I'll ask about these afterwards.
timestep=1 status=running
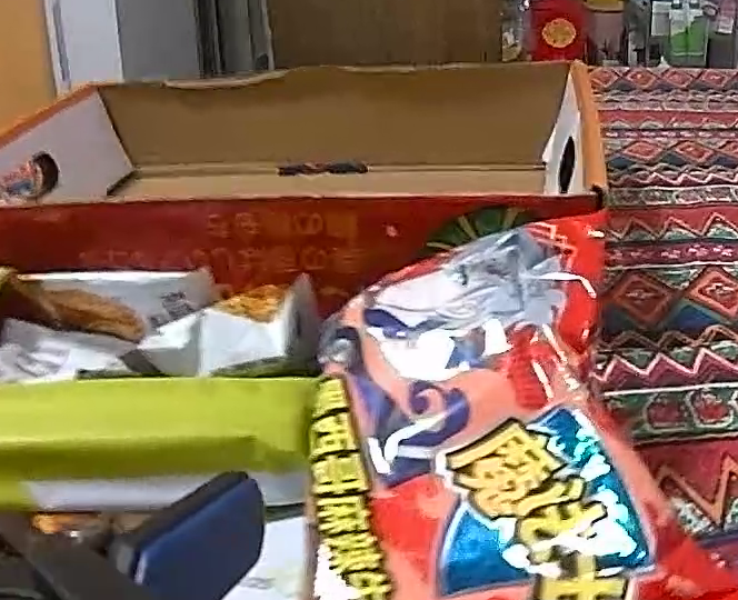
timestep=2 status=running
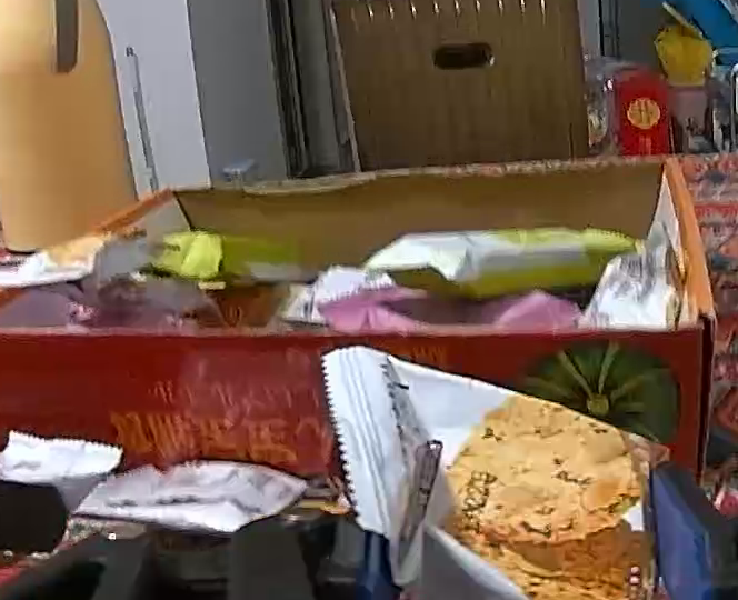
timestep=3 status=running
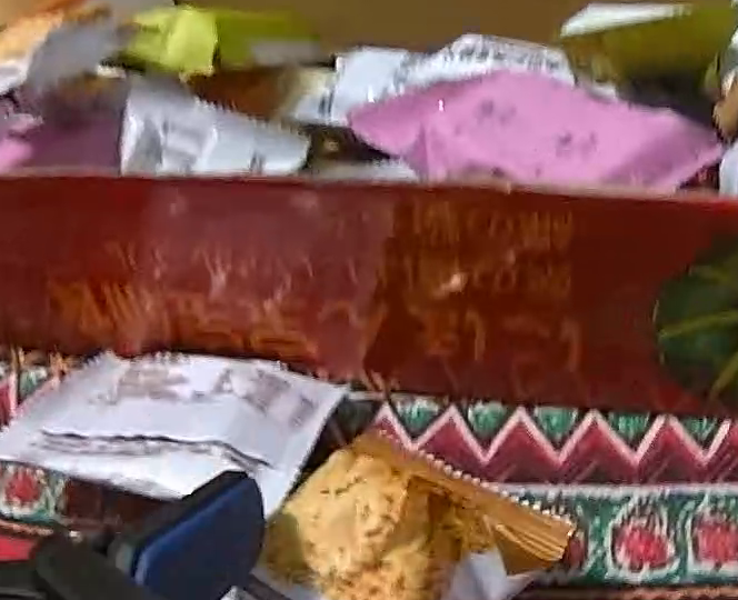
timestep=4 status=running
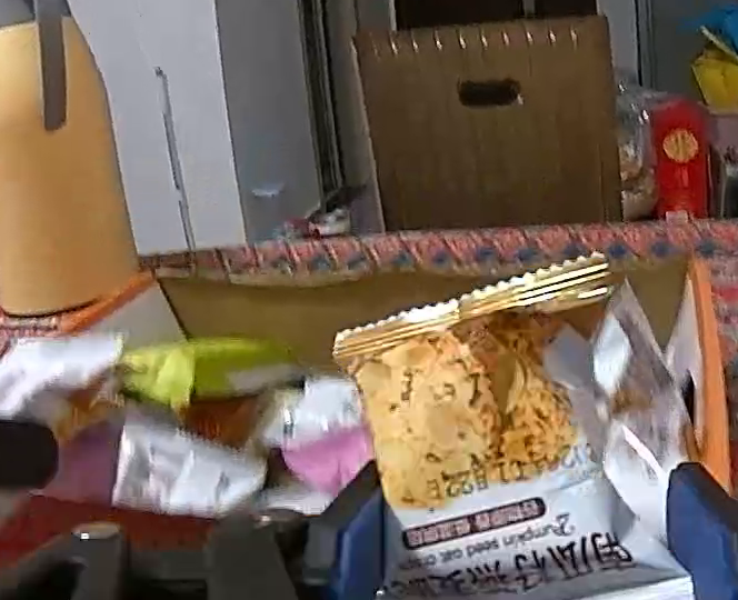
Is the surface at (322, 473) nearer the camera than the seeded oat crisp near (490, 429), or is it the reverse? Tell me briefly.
The seeded oat crisp near (490, 429) is nearer the lens.
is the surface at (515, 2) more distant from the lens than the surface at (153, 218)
Yep.
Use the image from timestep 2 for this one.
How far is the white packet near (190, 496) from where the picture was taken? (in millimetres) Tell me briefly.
Roughly 304 mm from the viewpoint.
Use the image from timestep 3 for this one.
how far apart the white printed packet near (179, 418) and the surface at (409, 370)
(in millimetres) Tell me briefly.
The distance is about 60 mm.
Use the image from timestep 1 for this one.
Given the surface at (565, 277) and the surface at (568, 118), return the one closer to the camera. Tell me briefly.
The surface at (565, 277) is closer.
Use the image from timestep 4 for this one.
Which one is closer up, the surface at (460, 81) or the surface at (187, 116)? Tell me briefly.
Pretty sure it's the surface at (460, 81).
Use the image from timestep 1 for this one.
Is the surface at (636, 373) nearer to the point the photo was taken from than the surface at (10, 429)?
Nope.
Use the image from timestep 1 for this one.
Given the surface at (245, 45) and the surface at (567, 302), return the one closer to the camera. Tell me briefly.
Should be the surface at (567, 302).
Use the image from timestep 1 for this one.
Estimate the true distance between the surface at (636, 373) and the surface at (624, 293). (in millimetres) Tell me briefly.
Straight line: 65 mm.
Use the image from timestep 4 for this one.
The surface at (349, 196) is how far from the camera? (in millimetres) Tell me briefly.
4041 mm or so.
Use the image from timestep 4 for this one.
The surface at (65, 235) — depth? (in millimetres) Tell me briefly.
Estimated at 673 mm.
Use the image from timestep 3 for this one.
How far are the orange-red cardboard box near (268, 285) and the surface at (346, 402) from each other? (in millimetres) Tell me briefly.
Looks like 40 mm.
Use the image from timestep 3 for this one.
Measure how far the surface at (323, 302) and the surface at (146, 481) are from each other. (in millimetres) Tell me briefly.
Roughly 61 mm in a straight line.
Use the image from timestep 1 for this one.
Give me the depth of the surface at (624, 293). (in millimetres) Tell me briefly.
Its depth is about 352 mm.
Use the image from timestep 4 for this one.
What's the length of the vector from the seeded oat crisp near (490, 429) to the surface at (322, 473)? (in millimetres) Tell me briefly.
About 182 mm apart.
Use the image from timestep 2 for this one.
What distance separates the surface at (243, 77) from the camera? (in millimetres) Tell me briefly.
3300 mm or so.
